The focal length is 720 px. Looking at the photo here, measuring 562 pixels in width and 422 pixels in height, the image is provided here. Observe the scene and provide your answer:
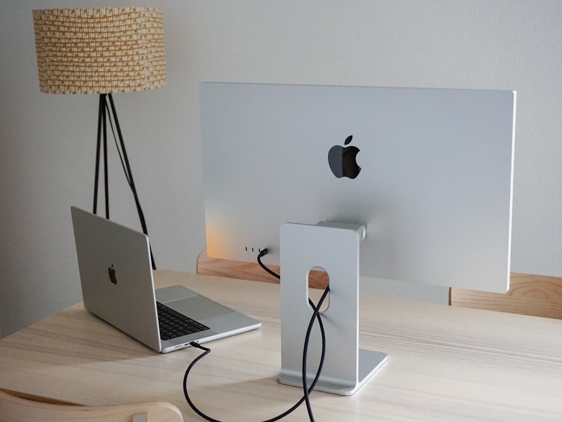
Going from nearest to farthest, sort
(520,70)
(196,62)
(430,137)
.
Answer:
(430,137) → (520,70) → (196,62)

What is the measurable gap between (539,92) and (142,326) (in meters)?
1.53

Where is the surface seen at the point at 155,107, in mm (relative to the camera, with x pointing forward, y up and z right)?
(2920, 418, -505)

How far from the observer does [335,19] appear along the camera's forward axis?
254 cm

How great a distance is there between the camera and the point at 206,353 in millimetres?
1417

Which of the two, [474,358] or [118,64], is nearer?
[474,358]

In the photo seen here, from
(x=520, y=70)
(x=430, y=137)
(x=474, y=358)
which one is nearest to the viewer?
(x=430, y=137)

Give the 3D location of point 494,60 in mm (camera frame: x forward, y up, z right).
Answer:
(2347, 491, 695)

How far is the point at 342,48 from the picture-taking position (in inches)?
101

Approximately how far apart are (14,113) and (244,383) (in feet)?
7.62

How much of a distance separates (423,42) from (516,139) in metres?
0.45

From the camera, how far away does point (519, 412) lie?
116 centimetres

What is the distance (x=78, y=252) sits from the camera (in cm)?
164

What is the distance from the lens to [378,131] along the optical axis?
120cm

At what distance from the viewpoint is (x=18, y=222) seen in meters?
3.32

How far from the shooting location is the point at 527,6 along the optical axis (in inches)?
89.0

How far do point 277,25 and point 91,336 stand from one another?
1502 mm

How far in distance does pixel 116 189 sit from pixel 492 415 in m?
2.22

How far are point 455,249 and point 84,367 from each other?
0.72 meters

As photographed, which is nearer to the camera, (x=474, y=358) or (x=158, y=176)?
(x=474, y=358)

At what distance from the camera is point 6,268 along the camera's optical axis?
342 centimetres

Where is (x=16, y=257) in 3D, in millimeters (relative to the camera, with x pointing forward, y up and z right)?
(3381, -215, -1232)
